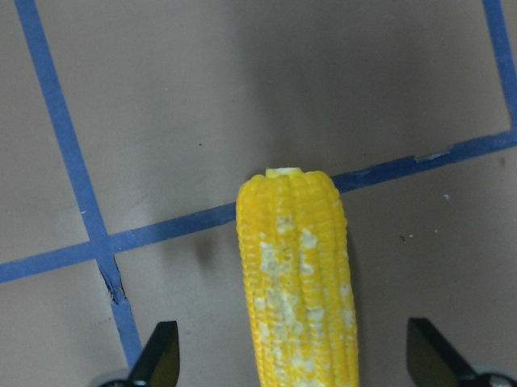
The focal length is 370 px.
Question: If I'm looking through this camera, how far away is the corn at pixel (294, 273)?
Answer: The corn at pixel (294, 273) is at a depth of 0.156 metres.

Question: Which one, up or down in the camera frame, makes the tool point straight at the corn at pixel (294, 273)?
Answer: In the gripper's camera frame, the direction toward the corn at pixel (294, 273) is up.

